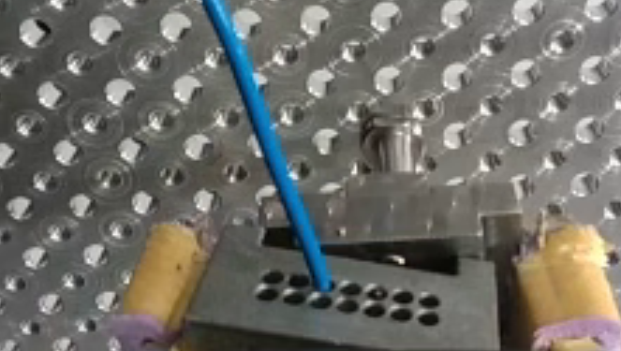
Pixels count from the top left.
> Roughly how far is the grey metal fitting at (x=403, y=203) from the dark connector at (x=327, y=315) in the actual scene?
Around 0.030m
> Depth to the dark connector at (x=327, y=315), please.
Around 0.125m
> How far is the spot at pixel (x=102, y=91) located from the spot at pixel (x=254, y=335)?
Around 0.161m
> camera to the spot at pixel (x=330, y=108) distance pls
Around 0.263m
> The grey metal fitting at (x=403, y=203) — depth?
Around 0.147m
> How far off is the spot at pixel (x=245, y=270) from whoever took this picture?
Around 0.136m
